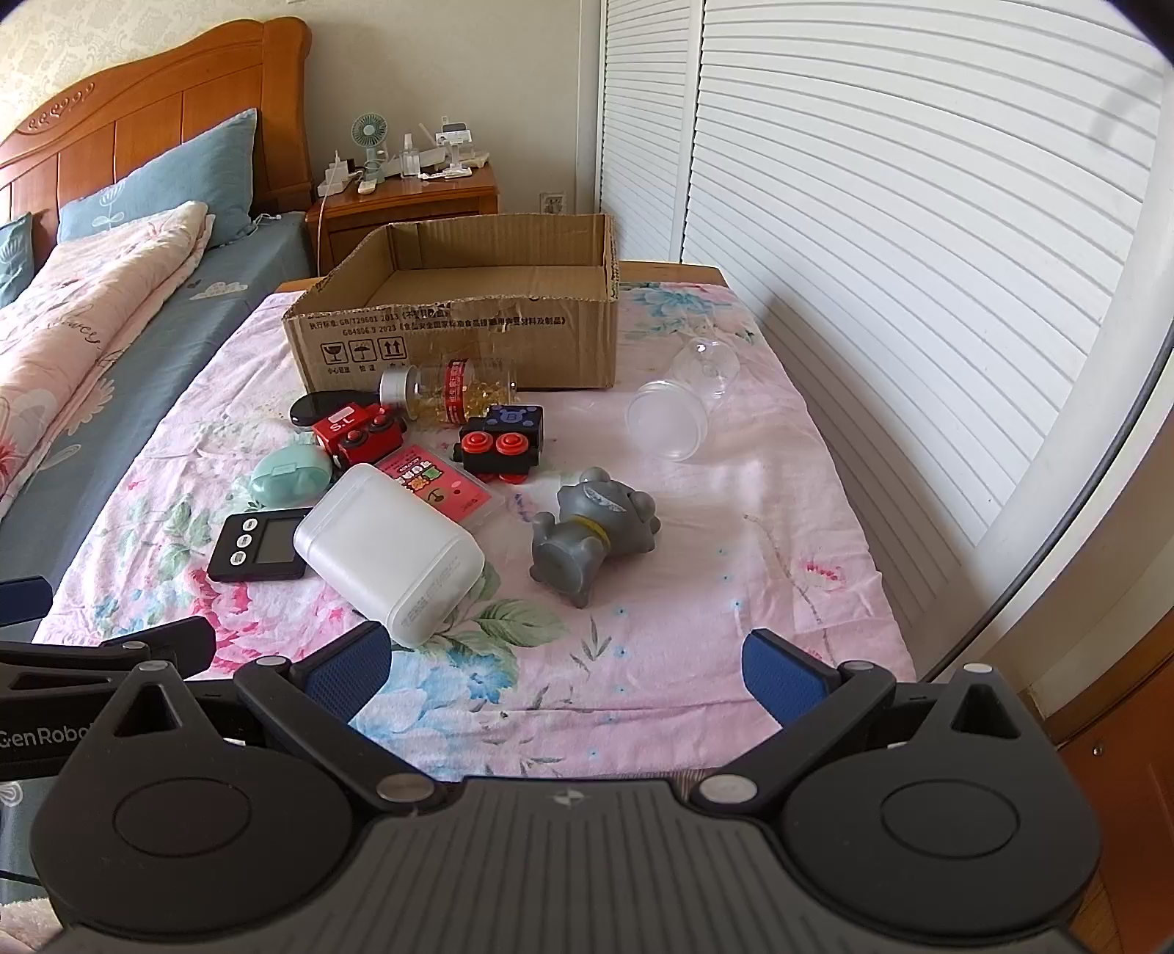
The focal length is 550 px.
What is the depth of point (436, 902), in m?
0.039
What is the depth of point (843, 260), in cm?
48.7
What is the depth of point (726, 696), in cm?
23.4
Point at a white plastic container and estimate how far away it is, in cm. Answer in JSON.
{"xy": [389, 547], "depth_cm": 24.6}
